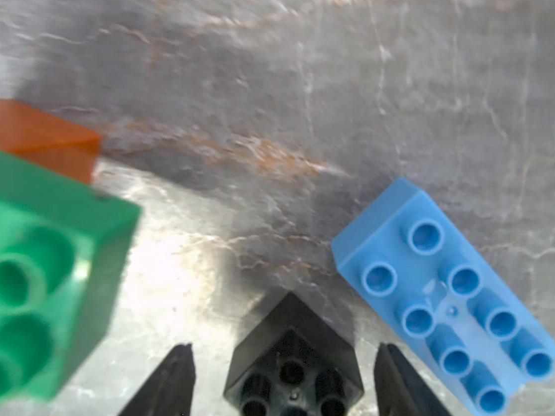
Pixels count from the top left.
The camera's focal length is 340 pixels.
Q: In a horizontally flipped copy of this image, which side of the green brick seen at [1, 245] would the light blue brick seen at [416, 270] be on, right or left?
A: left
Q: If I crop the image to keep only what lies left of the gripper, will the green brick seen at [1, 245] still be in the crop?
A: yes
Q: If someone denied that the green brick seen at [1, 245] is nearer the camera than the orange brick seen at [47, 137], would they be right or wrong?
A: wrong
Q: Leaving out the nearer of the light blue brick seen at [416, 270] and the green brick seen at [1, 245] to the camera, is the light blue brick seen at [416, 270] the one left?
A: yes
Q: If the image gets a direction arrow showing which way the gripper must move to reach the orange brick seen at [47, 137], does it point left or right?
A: left
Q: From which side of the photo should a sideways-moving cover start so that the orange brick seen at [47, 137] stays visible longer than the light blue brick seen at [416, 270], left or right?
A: right
